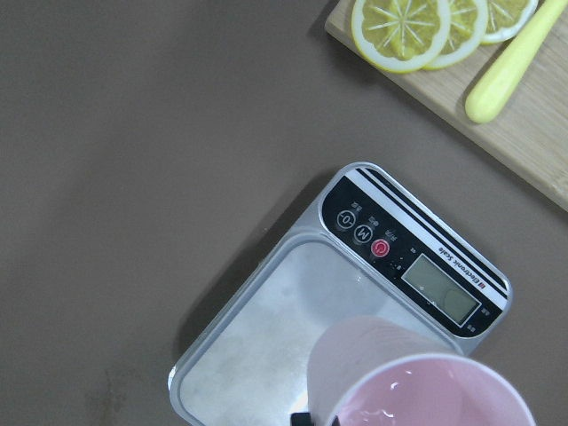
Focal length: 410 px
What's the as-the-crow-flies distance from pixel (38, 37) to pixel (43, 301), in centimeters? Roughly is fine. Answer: 17
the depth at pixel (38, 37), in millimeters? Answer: 262
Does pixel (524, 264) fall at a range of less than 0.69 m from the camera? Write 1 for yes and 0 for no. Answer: 1
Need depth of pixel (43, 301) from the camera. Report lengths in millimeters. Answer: 282
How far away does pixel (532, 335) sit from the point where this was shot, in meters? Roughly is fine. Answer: 0.30
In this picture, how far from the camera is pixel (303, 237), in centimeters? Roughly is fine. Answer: 25
